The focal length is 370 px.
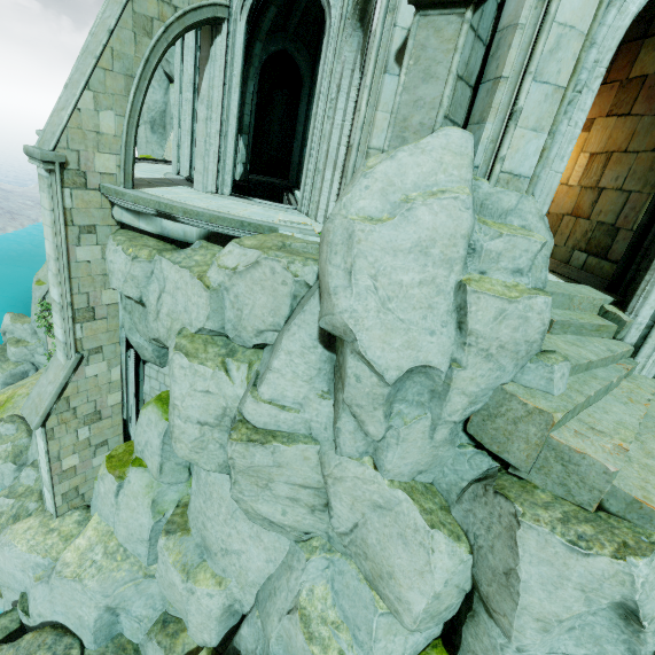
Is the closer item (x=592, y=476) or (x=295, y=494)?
(x=592, y=476)

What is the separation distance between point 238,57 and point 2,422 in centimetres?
1894

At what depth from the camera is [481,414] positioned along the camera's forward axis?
15.8ft

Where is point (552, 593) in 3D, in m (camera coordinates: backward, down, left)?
(-3.96, 2.73, -2.31)

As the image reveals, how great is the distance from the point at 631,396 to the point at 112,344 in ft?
37.3

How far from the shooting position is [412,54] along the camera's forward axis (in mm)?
4396

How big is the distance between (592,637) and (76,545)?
437 inches

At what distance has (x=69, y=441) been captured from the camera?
1019cm

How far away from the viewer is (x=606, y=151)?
8.41 metres

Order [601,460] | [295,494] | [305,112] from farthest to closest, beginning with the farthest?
[305,112] → [295,494] → [601,460]

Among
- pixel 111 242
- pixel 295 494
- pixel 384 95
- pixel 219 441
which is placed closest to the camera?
pixel 384 95

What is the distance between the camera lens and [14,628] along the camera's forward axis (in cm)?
972

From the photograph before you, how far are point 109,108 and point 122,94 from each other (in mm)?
430

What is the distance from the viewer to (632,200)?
25.4 ft

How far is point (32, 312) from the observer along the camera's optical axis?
21.8 metres

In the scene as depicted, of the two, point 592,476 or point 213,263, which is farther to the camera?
point 213,263

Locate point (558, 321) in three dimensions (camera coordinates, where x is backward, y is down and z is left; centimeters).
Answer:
(-600, -10, -369)

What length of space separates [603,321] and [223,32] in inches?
425

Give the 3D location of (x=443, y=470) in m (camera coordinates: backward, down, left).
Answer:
(-5.34, 2.02, -1.63)

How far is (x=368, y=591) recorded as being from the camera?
6214 mm

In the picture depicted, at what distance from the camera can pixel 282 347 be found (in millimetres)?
5676

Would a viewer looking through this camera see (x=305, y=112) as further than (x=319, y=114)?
Yes

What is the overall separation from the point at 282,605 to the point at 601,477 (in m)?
5.80
